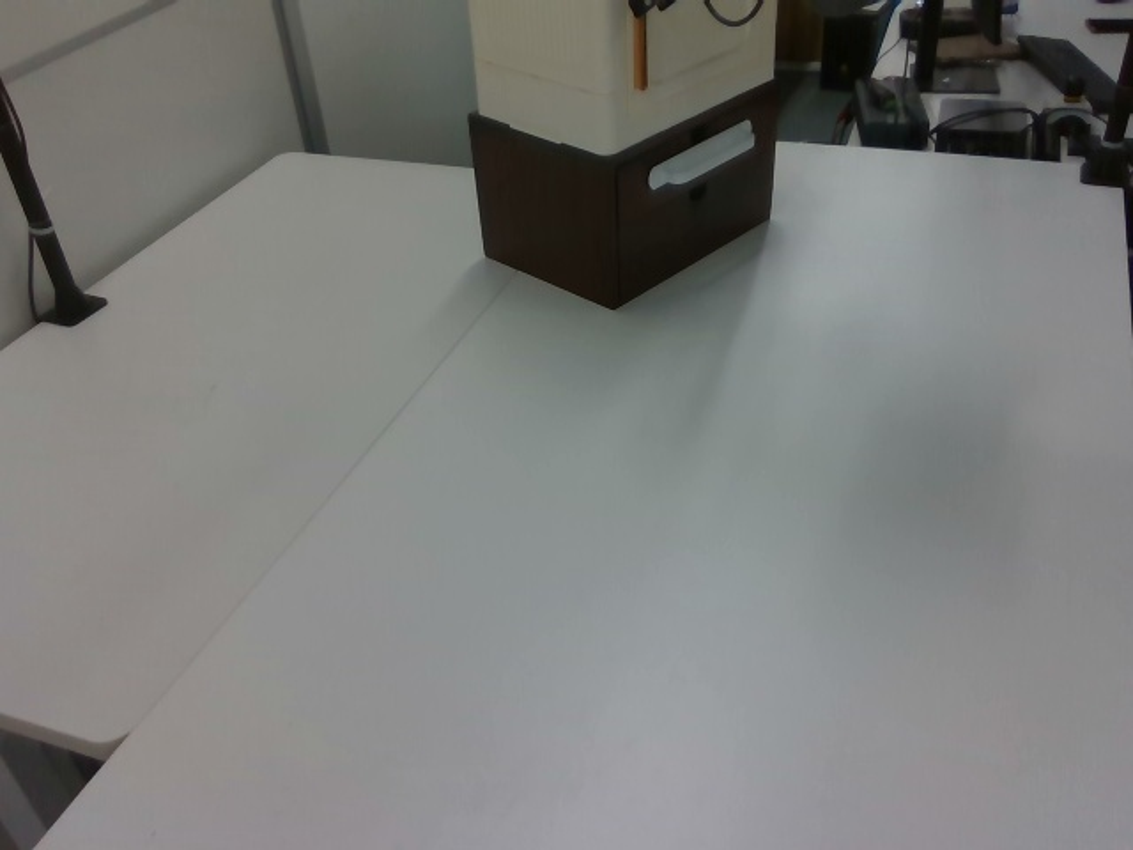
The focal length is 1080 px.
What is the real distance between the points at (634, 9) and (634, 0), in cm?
0.9
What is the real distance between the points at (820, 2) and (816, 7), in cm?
1.4
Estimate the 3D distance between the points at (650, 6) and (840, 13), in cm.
27.8
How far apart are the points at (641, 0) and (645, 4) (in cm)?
0.6
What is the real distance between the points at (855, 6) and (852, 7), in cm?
0.4
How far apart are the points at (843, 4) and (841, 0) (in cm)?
0.5
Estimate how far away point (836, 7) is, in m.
0.97
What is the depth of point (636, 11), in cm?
120.0
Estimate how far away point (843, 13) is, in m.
0.98
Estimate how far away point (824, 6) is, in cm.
98.0
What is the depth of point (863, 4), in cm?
96.3
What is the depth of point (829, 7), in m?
0.98
